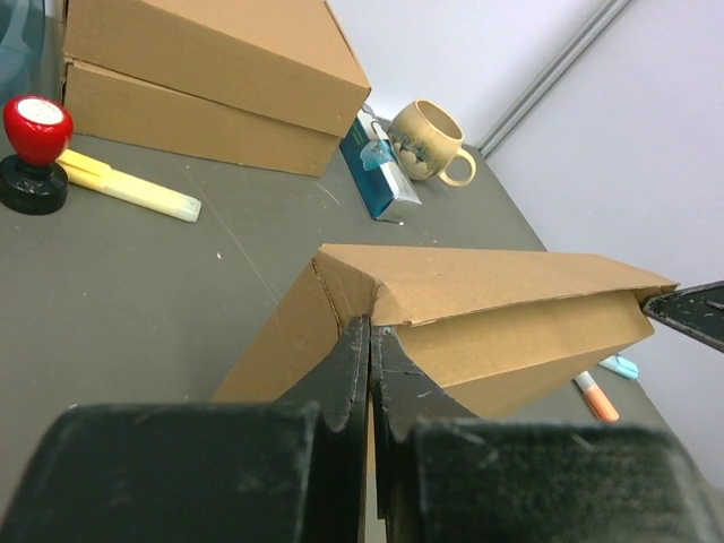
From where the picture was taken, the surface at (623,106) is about 733 millimetres away.
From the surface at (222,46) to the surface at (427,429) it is 404 millimetres.
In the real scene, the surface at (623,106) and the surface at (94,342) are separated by 821 millimetres, point to point.
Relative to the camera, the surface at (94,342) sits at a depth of 281 millimetres.
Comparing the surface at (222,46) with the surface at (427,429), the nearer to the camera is the surface at (427,429).
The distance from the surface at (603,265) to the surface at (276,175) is 335 millimetres.
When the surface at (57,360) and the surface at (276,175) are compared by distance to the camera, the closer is the surface at (57,360).
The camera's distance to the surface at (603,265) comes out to 299 millimetres.
